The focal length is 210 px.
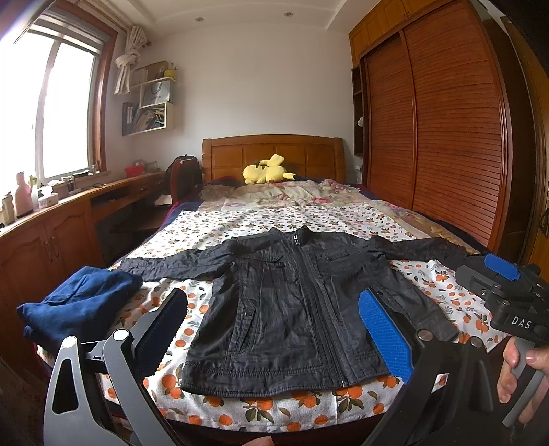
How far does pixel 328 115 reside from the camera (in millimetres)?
2084

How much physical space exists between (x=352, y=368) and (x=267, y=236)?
0.627 metres

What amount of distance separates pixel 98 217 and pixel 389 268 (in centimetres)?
157.1

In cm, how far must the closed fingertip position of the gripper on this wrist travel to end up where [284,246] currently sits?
66.3

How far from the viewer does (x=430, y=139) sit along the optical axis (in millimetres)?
946

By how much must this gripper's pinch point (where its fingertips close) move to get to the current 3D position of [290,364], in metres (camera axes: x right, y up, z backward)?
(0.028, -0.194, -0.173)

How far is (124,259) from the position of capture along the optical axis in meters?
0.673

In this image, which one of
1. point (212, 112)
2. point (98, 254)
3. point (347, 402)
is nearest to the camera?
point (347, 402)

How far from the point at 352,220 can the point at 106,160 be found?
86.50 inches

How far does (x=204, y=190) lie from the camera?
68.52 inches

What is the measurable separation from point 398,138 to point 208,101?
75.22 inches

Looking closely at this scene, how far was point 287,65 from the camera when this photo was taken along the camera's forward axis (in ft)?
6.048

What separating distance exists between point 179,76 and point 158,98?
38.5 cm

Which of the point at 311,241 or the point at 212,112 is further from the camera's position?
the point at 212,112

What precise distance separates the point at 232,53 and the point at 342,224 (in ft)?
7.326

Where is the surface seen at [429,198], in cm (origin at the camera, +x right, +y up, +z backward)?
(96.3, 19.4, -104.3)

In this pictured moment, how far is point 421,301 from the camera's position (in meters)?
0.401

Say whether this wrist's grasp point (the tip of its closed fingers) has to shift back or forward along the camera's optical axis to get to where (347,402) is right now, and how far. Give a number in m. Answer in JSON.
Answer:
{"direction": "forward", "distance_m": 0.099}

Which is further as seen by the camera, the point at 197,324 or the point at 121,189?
the point at 121,189

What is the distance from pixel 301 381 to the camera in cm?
26.8

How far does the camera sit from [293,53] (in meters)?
1.777

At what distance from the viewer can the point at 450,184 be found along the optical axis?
838mm

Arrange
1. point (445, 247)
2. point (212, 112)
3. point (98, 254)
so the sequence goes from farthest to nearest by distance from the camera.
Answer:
point (212, 112) → point (98, 254) → point (445, 247)

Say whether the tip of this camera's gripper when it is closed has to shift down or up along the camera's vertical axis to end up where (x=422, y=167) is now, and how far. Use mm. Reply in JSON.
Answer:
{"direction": "up", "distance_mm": 436}

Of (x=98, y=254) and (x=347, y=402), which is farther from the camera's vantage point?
(x=98, y=254)

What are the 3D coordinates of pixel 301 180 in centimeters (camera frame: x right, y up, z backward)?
(26.1, 45.8, -193.7)

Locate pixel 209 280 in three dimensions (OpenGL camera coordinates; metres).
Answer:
(-0.191, -0.151, -0.594)
